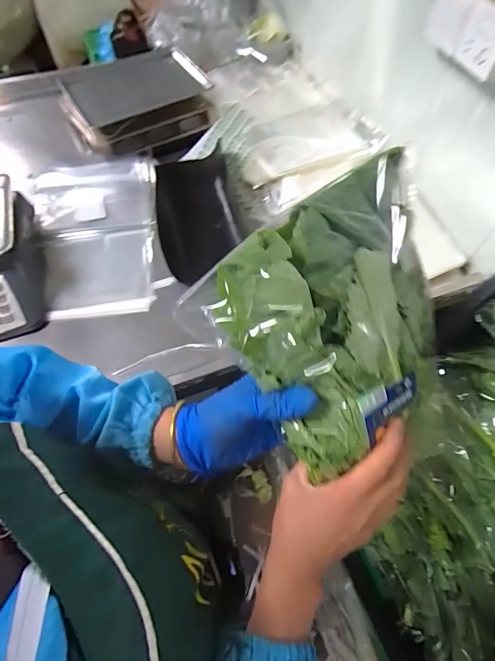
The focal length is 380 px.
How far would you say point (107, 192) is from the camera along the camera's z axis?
2.931 ft

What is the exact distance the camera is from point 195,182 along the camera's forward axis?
0.954m

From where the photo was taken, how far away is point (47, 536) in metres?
0.230

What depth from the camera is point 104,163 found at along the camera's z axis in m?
0.913

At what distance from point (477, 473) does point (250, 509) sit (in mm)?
965

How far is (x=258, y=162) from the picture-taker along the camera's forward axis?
97.3 centimetres

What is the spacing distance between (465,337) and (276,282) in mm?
376

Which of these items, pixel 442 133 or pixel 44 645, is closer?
pixel 44 645

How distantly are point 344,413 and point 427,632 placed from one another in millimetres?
407

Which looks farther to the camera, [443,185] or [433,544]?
[443,185]

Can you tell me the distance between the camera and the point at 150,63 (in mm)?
1000

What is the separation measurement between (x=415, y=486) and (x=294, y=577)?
0.858 ft

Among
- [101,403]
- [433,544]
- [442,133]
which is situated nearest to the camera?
[101,403]

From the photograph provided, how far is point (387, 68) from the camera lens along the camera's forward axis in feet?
2.952

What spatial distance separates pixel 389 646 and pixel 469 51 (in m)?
0.914

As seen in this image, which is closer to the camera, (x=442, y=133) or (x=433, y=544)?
(x=433, y=544)

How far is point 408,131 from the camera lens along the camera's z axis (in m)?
0.925

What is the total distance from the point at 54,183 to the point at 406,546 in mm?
993

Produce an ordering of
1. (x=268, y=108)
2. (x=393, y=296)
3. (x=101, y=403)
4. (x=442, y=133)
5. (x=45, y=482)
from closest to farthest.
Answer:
1. (x=45, y=482)
2. (x=393, y=296)
3. (x=101, y=403)
4. (x=442, y=133)
5. (x=268, y=108)

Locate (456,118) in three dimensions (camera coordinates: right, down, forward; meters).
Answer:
(0.418, -0.424, 0.765)

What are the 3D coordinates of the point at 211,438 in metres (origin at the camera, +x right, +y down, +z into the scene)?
(-0.030, 0.090, 0.320)

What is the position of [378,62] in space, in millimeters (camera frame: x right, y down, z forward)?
(316, -648, 923)

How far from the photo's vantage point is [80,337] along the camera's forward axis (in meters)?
0.731
